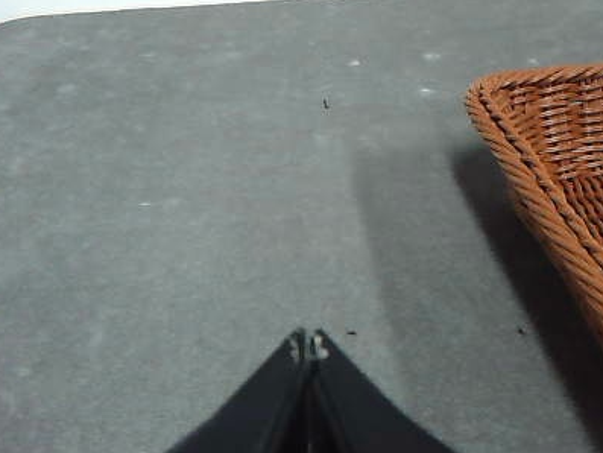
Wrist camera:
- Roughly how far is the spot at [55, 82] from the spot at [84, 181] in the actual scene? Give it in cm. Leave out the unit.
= 18.3
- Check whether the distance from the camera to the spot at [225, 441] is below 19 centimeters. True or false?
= true
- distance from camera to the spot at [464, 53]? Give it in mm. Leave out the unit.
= 572
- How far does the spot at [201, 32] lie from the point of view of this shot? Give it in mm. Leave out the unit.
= 663
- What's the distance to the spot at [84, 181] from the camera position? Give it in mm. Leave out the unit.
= 429
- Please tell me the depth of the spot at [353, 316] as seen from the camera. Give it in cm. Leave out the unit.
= 31.2
